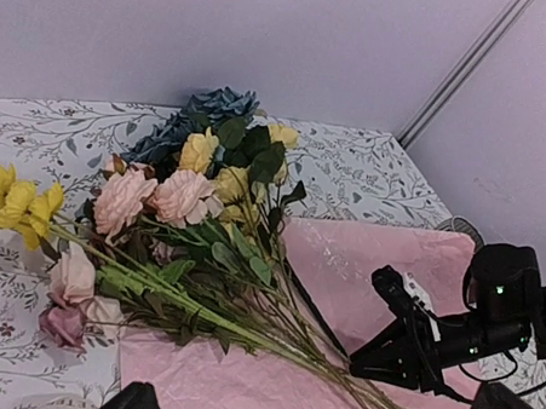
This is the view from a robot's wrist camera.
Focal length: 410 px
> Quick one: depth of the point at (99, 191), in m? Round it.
approximately 0.47 m
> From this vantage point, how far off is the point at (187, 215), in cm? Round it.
approximately 39 cm
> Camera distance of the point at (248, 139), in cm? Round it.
approximately 53 cm
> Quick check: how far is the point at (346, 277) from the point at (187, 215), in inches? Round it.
approximately 10 in
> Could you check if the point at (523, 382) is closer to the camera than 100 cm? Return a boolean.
true
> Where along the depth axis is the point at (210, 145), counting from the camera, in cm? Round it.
approximately 46 cm
